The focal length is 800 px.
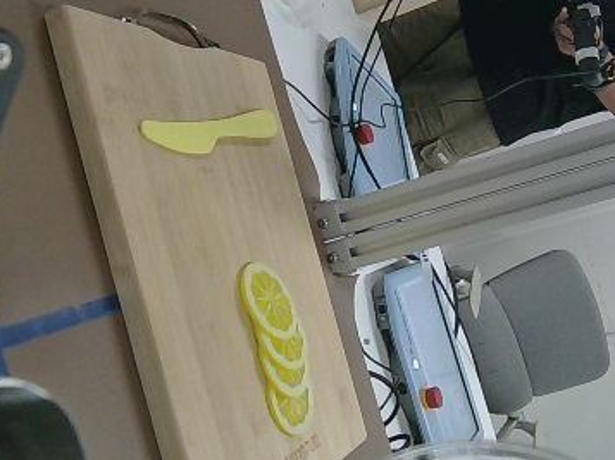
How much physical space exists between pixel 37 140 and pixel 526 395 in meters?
2.030

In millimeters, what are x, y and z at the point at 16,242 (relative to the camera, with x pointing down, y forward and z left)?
(6, 415, 143)

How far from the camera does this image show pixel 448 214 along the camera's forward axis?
66.7cm

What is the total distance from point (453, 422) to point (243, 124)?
2.244ft

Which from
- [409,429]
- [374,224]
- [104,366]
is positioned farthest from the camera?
[409,429]

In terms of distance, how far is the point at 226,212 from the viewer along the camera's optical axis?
0.562 m

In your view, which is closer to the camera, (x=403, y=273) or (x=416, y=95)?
(x=403, y=273)

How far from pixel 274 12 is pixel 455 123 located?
0.692 meters

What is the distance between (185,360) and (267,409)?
89mm

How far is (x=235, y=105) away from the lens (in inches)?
24.19

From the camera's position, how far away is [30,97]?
452mm

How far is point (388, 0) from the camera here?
122.4 cm

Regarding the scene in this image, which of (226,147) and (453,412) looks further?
(453,412)

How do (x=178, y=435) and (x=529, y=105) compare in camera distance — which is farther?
(x=529, y=105)

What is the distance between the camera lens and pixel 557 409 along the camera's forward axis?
8.449 ft

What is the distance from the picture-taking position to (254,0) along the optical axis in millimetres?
738

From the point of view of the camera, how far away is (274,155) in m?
0.652

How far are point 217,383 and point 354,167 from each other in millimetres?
600

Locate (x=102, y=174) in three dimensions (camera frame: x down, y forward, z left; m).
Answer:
(-0.031, 0.466, 0.114)

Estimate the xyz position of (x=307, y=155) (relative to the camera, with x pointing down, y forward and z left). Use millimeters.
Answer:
(-68, 735, 0)

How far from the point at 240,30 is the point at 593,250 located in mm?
2033

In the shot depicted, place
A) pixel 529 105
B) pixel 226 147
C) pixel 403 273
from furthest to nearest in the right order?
pixel 529 105, pixel 403 273, pixel 226 147

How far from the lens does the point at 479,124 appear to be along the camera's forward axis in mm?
1626
